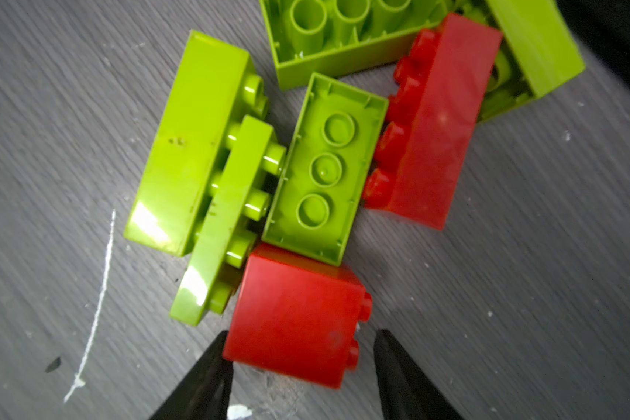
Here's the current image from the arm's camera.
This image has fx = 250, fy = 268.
Could you tell me whether the longer red brick at (x=430, y=130) would fit into a gap 6.2 centimeters wide?
a: Yes
b: No
a: Yes
Report the longest visible dimension of the longer red brick at (x=430, y=130).
a: 6.3 centimeters
b: 3.4 centimeters
c: 11.8 centimeters
d: 22.0 centimeters
a: 6.3 centimeters
between the grey table at (x=541, y=283) and the square red brick at (x=297, y=315) which is further from camera
a: the grey table
b: the square red brick
a: the grey table
